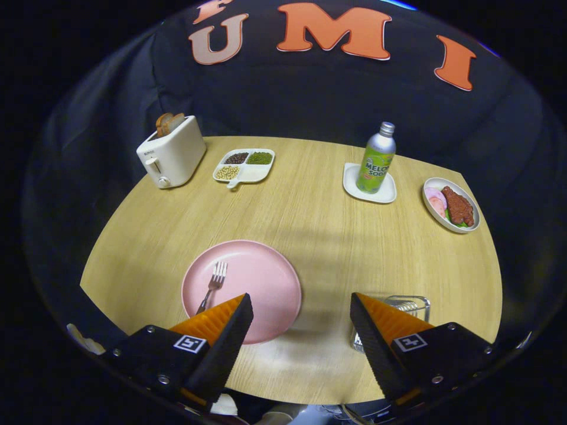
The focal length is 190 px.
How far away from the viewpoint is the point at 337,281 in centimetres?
29.7

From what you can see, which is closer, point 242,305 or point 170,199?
point 242,305

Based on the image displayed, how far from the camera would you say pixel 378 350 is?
0.211ft

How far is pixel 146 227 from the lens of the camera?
0.392m

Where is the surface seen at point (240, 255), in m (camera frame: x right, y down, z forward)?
(-0.079, 0.087, 0.334)

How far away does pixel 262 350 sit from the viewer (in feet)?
0.731

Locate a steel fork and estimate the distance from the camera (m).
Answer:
[213, 285], 0.294 m

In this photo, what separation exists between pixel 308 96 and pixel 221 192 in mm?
460

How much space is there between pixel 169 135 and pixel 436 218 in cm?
68.2

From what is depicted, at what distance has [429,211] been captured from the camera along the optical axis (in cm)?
36.5

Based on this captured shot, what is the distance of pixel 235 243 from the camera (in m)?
0.331

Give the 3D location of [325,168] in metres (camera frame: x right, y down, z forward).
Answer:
(0.110, -0.137, 0.500)

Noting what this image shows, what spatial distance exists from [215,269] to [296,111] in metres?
0.623

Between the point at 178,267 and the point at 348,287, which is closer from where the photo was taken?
the point at 348,287

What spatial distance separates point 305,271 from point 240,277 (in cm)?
11.3

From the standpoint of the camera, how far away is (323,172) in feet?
1.605

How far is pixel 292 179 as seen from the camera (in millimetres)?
476

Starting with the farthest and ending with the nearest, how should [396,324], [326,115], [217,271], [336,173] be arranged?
[326,115] > [336,173] > [217,271] > [396,324]
